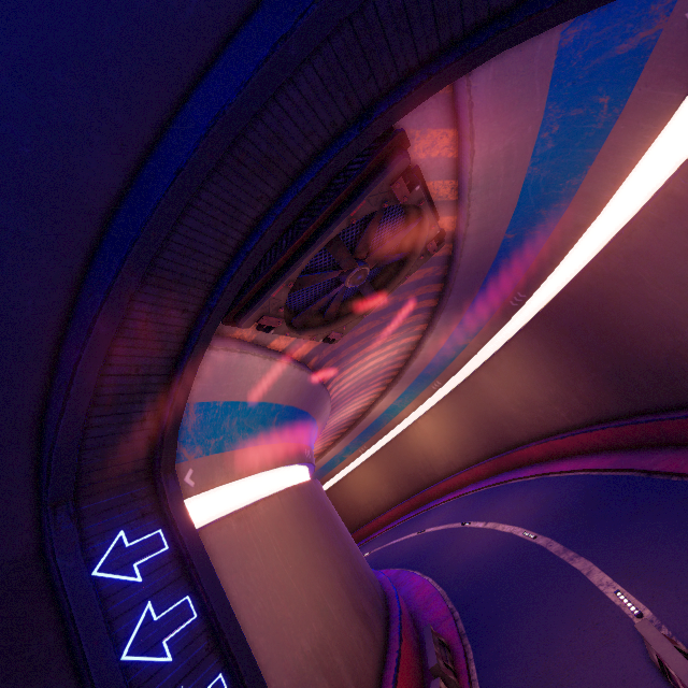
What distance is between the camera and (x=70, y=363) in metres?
5.76

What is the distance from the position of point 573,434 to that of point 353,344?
553 inches

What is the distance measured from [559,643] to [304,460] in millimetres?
10851

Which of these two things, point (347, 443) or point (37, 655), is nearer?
point (37, 655)

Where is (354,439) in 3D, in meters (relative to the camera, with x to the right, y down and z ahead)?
(1.24, 11.55, 41.75)

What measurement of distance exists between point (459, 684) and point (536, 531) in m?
7.95

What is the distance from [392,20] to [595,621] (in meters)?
14.1

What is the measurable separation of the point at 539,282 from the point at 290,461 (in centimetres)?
1353

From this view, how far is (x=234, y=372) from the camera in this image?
32.5 feet

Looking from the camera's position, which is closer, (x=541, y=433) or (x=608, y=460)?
(x=608, y=460)

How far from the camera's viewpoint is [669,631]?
763cm

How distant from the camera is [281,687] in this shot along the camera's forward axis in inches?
301

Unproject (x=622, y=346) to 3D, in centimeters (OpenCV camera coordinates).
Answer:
(1145, 11, 1412)

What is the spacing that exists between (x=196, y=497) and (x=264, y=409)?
3682 mm

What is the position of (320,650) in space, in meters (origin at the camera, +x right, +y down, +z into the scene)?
(-0.62, 8.18, 9.16)

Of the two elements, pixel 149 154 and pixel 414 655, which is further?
pixel 414 655

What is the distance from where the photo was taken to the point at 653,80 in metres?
6.55

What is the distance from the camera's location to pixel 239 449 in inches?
432

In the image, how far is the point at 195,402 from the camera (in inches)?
357

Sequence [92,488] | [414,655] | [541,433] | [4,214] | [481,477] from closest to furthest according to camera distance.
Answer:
1. [4,214]
2. [92,488]
3. [414,655]
4. [541,433]
5. [481,477]

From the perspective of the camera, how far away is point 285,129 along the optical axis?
5.76 meters

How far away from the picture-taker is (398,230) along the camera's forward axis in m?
10.6

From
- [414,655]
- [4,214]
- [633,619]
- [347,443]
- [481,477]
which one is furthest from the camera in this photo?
[347,443]
